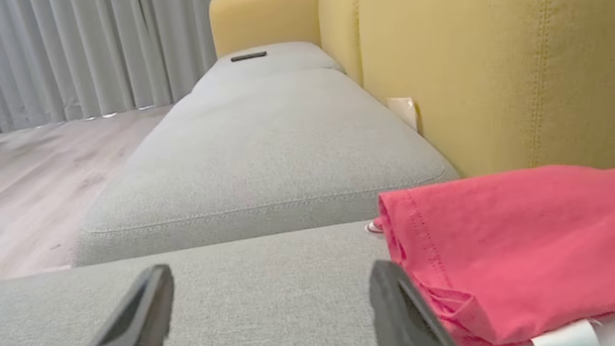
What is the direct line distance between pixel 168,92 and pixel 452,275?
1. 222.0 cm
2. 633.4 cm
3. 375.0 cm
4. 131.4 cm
3
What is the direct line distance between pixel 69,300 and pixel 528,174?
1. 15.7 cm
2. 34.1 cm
2
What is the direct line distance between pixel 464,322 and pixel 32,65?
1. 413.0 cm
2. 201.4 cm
1
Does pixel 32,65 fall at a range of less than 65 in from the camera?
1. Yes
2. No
2
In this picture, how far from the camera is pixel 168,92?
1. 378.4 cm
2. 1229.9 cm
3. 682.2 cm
1
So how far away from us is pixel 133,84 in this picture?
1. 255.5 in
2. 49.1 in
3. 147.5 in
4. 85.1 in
3
